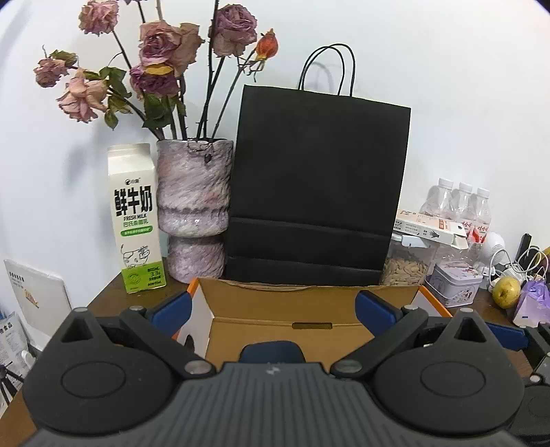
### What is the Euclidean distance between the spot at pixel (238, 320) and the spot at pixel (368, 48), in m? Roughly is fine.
0.53 m

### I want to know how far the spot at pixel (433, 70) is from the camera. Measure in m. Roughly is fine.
0.37 m

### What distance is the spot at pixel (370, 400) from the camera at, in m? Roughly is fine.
0.05 m

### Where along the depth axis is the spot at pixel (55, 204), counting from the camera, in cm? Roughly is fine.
50 cm

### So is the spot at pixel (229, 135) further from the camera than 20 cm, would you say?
yes

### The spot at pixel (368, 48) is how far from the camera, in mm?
375 mm

